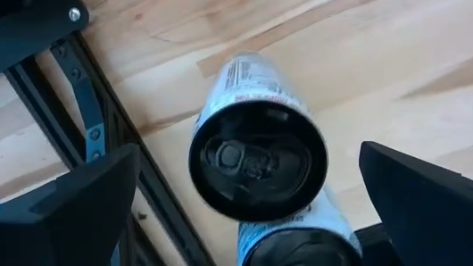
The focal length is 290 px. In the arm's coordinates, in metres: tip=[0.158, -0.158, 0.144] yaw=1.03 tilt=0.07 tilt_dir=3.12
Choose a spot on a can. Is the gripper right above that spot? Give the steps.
Can: pixel (258, 159)
Where the gripper would land: (248, 150)
Gap right in the image: about 0.003 m
Gap up in the image: about -0.004 m
Image right, in the arm's axes = (cos(yaw), sin(yaw)) = (cos(1.03), sin(1.03)) = (0.515, 0.857)
Image up, in the arm's axes = (-sin(yaw), cos(yaw)) = (-0.857, 0.515)
Move = gap right * image right + gap up * image up = 0.003 * (0.515, 0.857) + (-0.004) * (-0.857, 0.515) = (0.005, 0.001) m
New position = tip + move = (0.158, -0.158) + (0.005, 0.001) = (0.163, -0.157) m
Distance to move = sqrt(0.005^2 + 0.001^2) = 0.005 m
Lined up (within 0.02 m)? 0.005 < 0.02, so yes
